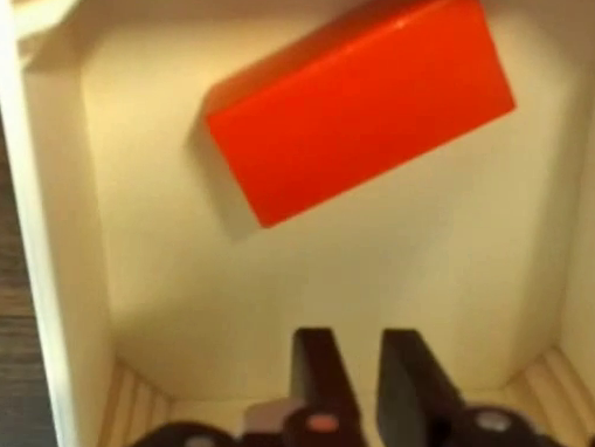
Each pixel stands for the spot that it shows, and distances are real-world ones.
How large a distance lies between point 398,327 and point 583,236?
0.171 feet

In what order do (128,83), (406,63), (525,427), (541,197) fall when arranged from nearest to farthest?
(525,427) → (406,63) → (128,83) → (541,197)

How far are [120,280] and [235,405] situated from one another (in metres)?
0.05

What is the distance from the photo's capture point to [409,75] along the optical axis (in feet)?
0.59

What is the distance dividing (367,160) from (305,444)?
83 millimetres

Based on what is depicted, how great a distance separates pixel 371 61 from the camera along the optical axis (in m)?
0.18

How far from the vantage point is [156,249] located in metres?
0.23

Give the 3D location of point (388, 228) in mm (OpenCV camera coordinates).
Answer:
(23, 2, 228)

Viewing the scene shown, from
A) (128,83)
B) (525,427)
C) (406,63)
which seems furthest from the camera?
(128,83)

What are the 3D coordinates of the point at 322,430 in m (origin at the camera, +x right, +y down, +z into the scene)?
(0.003, 0.030, 0.124)

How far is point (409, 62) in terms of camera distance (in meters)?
0.18

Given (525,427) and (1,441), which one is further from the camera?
(1,441)

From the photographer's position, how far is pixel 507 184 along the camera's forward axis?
0.23 metres

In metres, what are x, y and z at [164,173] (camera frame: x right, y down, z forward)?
(-0.034, -0.013, 0.217)

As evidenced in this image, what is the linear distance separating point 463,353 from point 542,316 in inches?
0.92

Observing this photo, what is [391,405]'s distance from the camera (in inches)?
6.33

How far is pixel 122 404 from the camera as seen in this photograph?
8.91 inches

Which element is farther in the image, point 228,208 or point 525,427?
point 228,208

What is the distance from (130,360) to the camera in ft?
0.78

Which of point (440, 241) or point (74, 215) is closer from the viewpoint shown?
point (74, 215)

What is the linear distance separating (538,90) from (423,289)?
0.189 ft

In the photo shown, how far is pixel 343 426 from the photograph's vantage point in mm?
126

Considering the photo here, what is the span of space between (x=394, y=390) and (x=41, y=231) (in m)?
0.07
